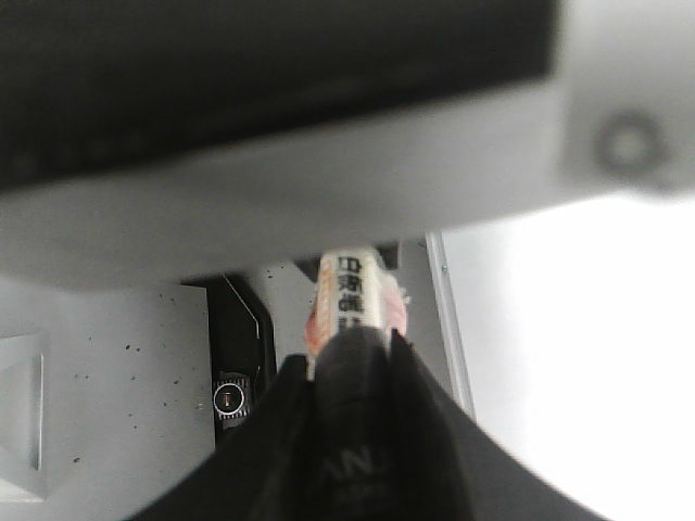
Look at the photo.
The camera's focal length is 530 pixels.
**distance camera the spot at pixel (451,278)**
approximately 17.4 in

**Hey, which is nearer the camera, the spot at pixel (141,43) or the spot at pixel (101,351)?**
the spot at pixel (141,43)

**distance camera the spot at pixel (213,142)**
approximately 5.2 in

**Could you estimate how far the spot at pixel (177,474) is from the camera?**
approximately 30.3 in

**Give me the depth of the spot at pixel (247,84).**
approximately 4.4 in

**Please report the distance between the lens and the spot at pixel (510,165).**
approximately 6.6 in

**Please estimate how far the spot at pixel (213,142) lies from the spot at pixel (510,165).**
approximately 3.6 in

